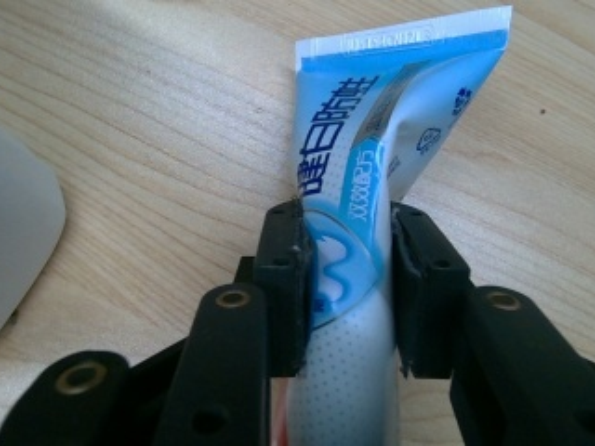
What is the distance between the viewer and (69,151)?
12.0 centimetres

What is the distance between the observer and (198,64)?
0.420 feet

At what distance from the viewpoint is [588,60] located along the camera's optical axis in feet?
0.458

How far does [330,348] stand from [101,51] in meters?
0.114

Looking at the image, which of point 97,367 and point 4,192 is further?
point 4,192

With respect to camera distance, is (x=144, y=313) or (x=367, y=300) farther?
(x=144, y=313)

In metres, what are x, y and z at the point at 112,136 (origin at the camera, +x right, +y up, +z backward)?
(-0.055, 0.026, -0.122)

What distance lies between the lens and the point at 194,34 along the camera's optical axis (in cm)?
13.0

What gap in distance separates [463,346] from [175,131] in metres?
0.099

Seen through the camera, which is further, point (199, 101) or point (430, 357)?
point (199, 101)

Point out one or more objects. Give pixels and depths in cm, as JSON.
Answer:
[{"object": "blue-and-white toothpaste tube", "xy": [361, 177], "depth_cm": 8.4}]

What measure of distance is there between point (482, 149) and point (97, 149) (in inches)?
4.74

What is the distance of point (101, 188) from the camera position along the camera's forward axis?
0.392 feet

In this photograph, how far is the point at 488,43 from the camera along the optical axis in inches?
3.37

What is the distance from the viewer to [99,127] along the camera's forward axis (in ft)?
0.401

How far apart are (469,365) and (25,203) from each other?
98 millimetres

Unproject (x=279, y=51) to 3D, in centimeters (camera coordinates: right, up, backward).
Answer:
(-0.6, 5.6, -13.1)

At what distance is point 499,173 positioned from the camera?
0.130 metres
